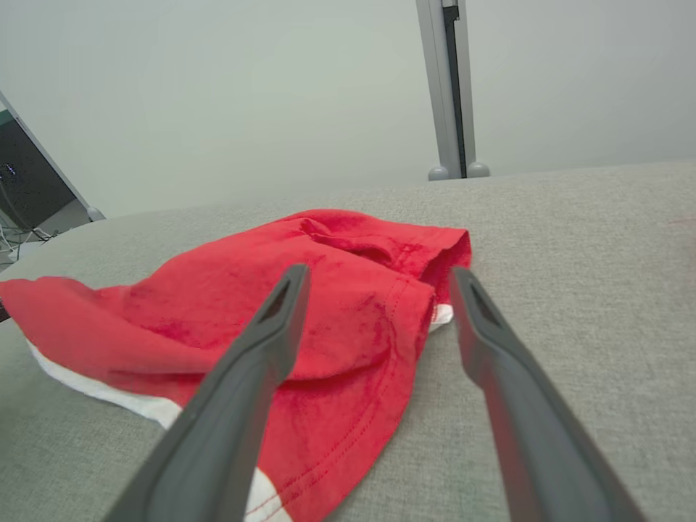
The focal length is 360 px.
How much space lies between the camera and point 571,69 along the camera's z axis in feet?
1.55

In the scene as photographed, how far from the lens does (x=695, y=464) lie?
0.388ft

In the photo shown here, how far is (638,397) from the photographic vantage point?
142mm

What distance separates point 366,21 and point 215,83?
12.38 inches

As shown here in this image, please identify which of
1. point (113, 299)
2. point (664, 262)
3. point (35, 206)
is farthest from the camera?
point (35, 206)

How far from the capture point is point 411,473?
0.15 metres

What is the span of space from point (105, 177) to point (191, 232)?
2.372ft

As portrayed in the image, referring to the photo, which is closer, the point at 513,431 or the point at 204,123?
the point at 513,431

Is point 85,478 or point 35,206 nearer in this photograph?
point 85,478

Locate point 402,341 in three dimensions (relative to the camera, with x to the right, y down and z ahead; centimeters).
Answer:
(2.6, 3.7, 16.4)

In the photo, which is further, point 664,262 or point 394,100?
point 394,100

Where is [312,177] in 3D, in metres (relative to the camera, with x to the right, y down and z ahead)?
(-0.072, -0.173, 0.742)

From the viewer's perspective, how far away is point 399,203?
0.34m

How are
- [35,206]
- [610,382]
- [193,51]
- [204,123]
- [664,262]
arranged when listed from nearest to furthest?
[610,382], [664,262], [193,51], [204,123], [35,206]

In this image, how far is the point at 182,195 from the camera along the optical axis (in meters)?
0.90

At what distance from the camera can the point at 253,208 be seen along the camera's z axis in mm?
434

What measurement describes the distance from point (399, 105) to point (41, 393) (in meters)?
0.57

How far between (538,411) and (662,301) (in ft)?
0.58

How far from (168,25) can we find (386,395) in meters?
0.75

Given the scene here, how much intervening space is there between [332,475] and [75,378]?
6.72 inches

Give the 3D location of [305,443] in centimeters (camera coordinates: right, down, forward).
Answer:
(-1.8, 8.0, 15.7)

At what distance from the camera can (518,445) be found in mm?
58

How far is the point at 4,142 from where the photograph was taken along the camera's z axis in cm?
165.5
